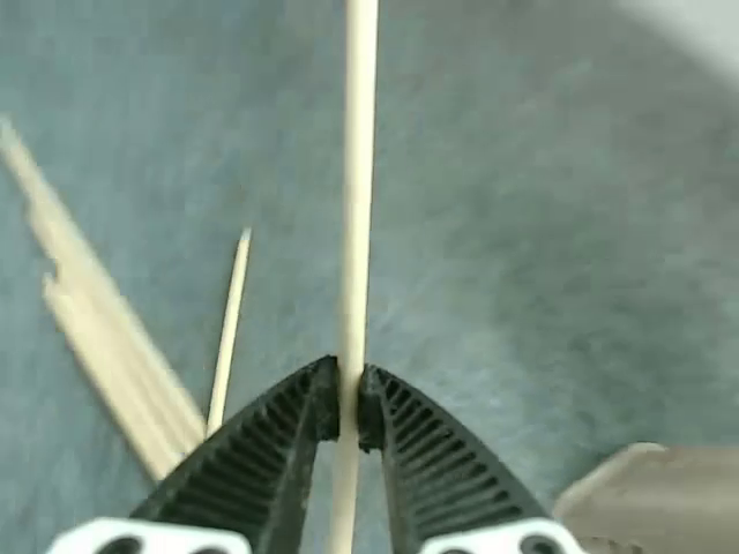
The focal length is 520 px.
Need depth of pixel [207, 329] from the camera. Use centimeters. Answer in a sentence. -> The camera is separated from pixel [207, 329] by 26.7 centimeters.
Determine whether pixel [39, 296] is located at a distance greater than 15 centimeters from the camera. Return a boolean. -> true
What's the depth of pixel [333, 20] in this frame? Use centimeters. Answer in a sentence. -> The depth of pixel [333, 20] is 36.3 centimeters.
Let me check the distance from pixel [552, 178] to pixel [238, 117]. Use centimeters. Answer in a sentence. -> The vector from pixel [552, 178] to pixel [238, 117] has a length of 19.9 centimeters.
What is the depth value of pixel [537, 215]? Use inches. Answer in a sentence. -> Pixel [537, 215] has a depth from the camera of 12.7 inches.
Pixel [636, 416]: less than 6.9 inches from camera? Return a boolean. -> false
